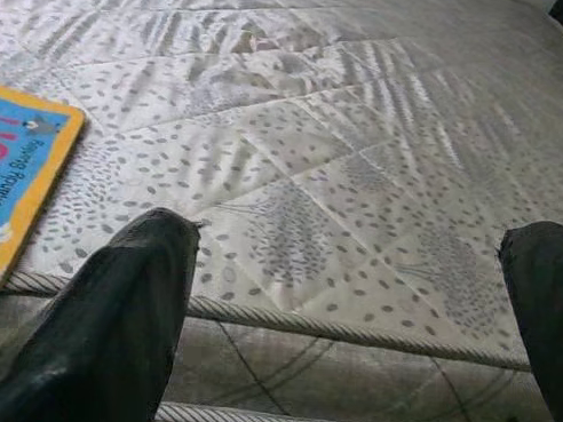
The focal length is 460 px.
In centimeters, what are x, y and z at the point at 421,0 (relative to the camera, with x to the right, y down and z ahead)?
(30.9, -46.4, 99.9)

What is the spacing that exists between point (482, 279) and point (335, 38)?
0.425 metres

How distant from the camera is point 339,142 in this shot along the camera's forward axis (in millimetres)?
451

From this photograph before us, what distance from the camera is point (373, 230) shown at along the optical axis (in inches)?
14.53

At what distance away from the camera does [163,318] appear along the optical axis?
0.080 metres

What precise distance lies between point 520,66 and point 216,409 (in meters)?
0.894

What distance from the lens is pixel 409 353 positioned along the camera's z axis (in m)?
0.298

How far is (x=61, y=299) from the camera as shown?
0.216ft

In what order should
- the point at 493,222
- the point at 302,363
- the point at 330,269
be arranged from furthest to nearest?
the point at 493,222
the point at 330,269
the point at 302,363

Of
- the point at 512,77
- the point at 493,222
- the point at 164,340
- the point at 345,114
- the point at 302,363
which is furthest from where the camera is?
the point at 512,77

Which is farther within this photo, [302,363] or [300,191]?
[300,191]

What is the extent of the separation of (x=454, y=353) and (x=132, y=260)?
28.3cm

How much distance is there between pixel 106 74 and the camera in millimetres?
411

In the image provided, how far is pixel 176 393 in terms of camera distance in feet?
0.906

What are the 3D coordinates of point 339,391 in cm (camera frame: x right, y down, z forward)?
(3.7, 11.4, 28.8)

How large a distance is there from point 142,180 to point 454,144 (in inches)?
14.44

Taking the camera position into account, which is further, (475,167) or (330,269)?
(475,167)

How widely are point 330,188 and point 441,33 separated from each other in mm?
628

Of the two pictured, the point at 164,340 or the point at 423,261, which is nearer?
the point at 164,340

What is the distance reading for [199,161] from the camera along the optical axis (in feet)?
1.198

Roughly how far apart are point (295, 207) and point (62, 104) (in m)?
0.190

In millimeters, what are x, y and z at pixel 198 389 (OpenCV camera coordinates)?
(-49, 106, 276)

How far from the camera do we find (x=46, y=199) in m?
0.290
